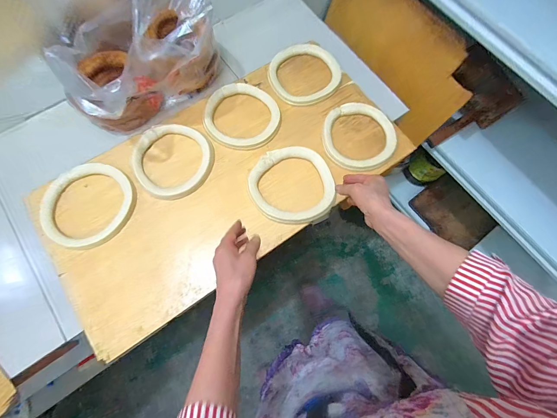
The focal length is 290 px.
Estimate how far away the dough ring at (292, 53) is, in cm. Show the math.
Edge pixels: (267, 74), (341, 74)
True span ≈ 18.8 cm
Span in the image = 341 - 267 = 74 px
Depth = focal length * true span / span in the image = 290 * 18.8 / 74 = 73.7 cm
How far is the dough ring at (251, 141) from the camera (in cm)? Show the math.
Edge pixels: (203, 116), (281, 116)
True span ≈ 18.3 cm
Span in the image = 281 - 203 = 78 px
Depth = focal length * true span / span in the image = 290 * 18.3 / 78 = 68.0 cm
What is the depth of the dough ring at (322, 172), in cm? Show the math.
Edge pixels: (247, 185), (335, 185)
True span ≈ 19.4 cm
Span in the image = 335 - 247 = 88 px
Depth = focal length * true span / span in the image = 290 * 19.4 / 88 = 63.9 cm
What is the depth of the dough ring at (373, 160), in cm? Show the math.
Edge pixels: (322, 136), (397, 136)
True span ≈ 17.4 cm
Span in the image = 397 - 322 = 75 px
Depth = focal length * true span / span in the image = 290 * 17.4 / 75 = 67.3 cm
